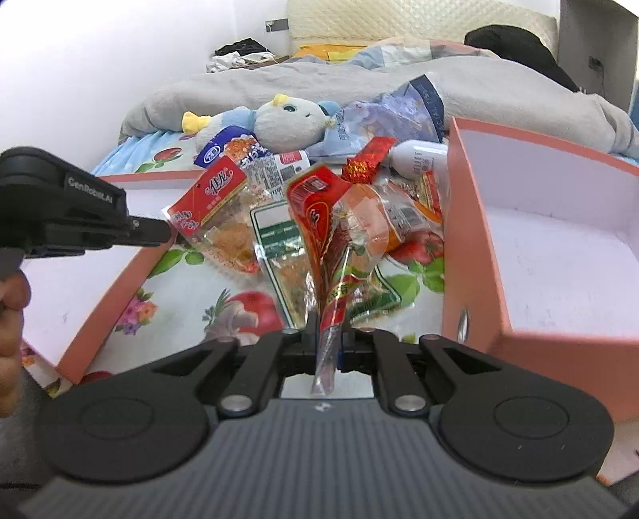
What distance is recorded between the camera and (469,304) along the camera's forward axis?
0.159m

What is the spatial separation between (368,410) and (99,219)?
0.523ft

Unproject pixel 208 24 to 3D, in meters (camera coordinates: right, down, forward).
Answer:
(-0.782, -1.504, 1.468)

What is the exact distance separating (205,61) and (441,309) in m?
2.056

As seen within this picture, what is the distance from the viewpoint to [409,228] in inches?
12.91

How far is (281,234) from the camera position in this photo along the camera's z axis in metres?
0.307

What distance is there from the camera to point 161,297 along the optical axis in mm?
273

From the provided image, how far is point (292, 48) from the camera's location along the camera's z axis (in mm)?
1750

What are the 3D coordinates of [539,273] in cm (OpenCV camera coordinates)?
(24.8, 3.0, 27.7)

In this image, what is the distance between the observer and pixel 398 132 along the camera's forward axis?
0.455 m

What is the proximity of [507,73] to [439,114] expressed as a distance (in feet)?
1.704

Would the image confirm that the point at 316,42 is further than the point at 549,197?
Yes

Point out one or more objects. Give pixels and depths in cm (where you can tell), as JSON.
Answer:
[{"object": "bed", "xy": [199, 96], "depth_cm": 65.6}, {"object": "red sausage packet", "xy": [319, 223]}]

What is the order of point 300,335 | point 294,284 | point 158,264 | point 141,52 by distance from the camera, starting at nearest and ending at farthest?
point 300,335 → point 294,284 → point 158,264 → point 141,52

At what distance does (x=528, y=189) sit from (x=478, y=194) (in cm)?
25.1

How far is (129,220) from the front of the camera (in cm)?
14.6

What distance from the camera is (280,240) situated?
30.3 cm
